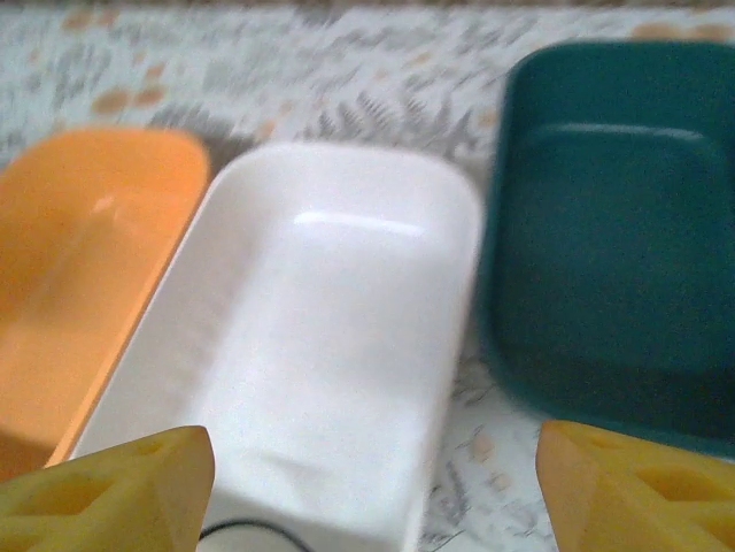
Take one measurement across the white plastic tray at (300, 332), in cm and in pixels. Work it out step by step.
Real size: about 22.0 cm
Opposite edges: (241, 516), (333, 145)
Size in pixels = sqrt((333 - 241)^2 + (516 - 145)^2) = 382 px
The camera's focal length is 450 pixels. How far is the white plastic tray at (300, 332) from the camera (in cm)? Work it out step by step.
Distance from the camera = focal length * real size / size in pixels = 450 * 22.0 / 382 = 25.9 cm
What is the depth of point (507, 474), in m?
0.231
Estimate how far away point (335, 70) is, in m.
0.409
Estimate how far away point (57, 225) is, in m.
0.349
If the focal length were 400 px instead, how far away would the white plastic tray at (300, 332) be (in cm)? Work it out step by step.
Distance from the camera = focal length * real size / size in pixels = 400 * 22.0 / 382 = 23.0 cm
